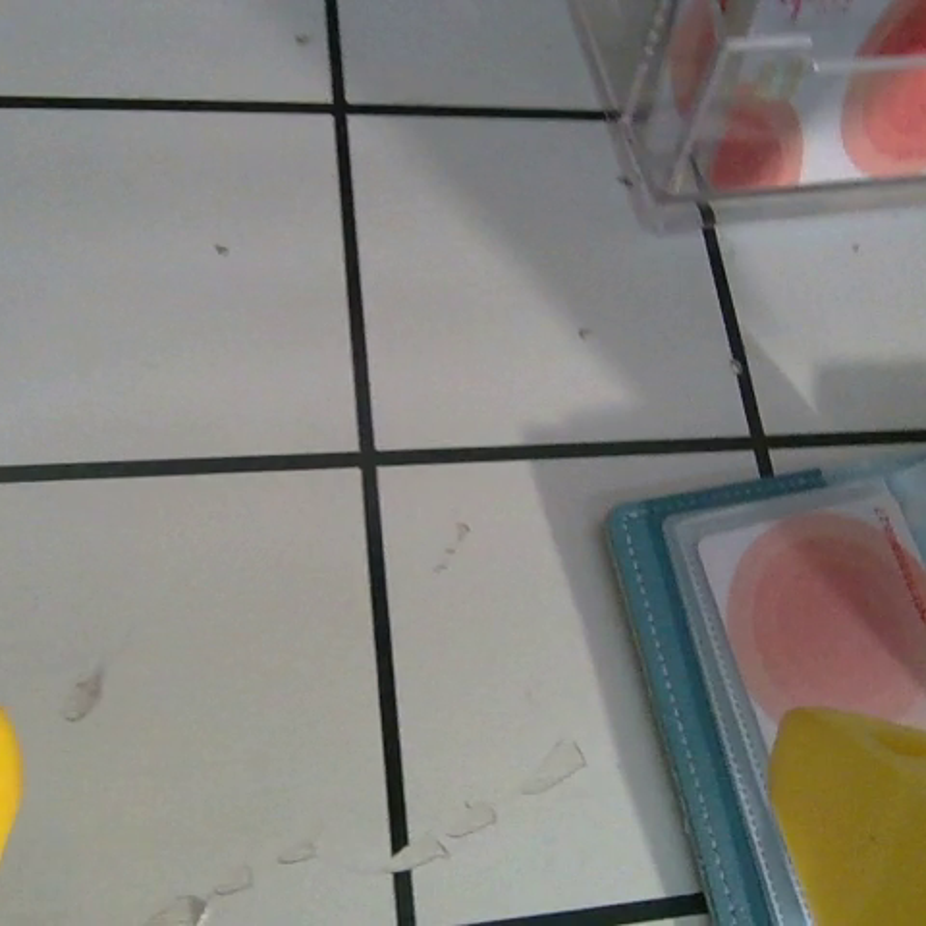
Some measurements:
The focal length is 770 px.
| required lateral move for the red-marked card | right |
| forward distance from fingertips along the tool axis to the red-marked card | 2.8 in |
